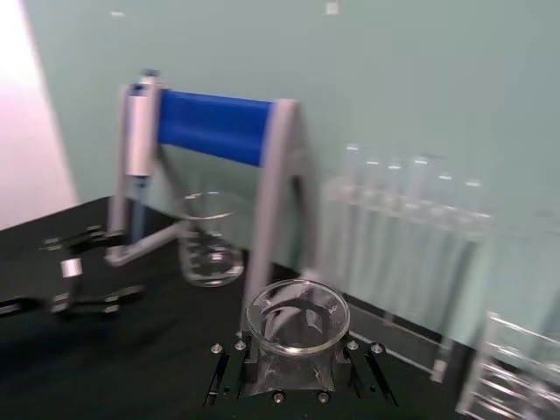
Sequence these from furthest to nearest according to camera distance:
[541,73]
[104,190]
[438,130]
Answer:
1. [104,190]
2. [438,130]
3. [541,73]

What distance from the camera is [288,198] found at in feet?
1.644

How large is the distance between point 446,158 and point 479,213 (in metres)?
0.065

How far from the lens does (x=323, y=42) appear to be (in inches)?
15.31

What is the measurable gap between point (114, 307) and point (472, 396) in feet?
1.191

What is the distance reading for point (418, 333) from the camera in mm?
427

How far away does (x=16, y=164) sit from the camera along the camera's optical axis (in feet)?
2.899

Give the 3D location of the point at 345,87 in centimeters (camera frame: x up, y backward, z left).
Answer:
(14.1, -39.2, -7.7)

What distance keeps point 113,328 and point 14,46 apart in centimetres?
78.5

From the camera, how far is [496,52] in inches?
11.67

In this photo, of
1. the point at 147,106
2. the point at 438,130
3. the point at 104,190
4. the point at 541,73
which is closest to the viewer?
the point at 541,73

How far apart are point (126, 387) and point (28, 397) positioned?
3.70 inches

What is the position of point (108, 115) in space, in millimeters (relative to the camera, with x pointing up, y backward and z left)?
(203, -737, 365)

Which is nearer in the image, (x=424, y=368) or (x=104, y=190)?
(x=424, y=368)

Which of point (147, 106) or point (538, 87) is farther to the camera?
point (147, 106)

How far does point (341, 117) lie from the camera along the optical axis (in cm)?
40.8

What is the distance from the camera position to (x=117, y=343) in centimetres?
40.6

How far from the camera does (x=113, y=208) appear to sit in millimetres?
530

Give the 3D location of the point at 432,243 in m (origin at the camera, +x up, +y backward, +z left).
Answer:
(-0.038, -0.391, -0.176)

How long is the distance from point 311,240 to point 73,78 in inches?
26.90

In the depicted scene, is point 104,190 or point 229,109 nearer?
point 229,109

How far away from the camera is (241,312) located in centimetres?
45.7

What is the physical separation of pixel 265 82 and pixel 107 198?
0.518 metres
